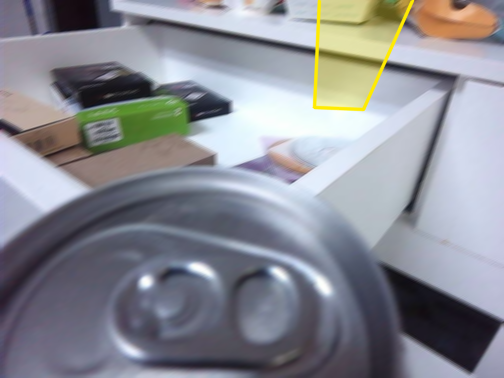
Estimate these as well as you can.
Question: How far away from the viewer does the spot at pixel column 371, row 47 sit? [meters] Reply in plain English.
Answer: It's about 0.403 metres away.

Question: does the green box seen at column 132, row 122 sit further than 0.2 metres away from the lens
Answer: Yes

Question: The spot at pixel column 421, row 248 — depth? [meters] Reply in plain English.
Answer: That's 0.457 metres.

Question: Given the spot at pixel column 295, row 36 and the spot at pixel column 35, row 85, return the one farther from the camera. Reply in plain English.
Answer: That's the spot at pixel column 35, row 85.

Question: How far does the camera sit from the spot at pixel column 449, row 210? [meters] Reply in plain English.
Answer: Roughly 0.417 metres from the viewpoint.

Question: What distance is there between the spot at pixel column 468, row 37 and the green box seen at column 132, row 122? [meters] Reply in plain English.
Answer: Close to 0.435 metres.

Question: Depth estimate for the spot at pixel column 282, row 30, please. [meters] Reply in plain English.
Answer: That's 0.464 metres.

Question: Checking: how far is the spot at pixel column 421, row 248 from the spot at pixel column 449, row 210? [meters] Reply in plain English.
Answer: Roughly 0.066 metres.

